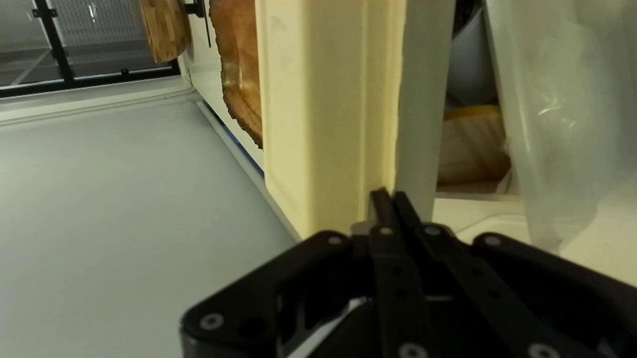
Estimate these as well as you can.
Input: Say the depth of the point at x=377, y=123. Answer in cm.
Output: 15.6 cm from the camera.
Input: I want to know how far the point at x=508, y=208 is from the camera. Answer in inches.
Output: It's 7.5 in away.
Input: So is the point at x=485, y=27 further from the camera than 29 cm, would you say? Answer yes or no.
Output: no
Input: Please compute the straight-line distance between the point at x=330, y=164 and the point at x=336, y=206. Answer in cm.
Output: roughly 2.0 cm
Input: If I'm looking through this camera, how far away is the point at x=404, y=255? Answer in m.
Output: Roughly 0.106 m.
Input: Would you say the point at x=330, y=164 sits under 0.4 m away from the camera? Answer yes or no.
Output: yes
